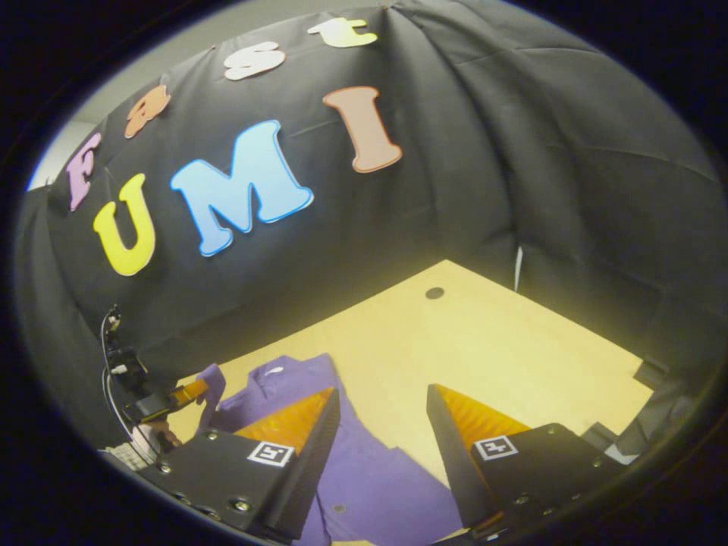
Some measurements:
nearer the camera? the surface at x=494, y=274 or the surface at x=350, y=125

the surface at x=350, y=125

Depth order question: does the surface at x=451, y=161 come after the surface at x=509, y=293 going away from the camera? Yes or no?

yes

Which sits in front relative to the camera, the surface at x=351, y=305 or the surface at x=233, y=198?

the surface at x=233, y=198

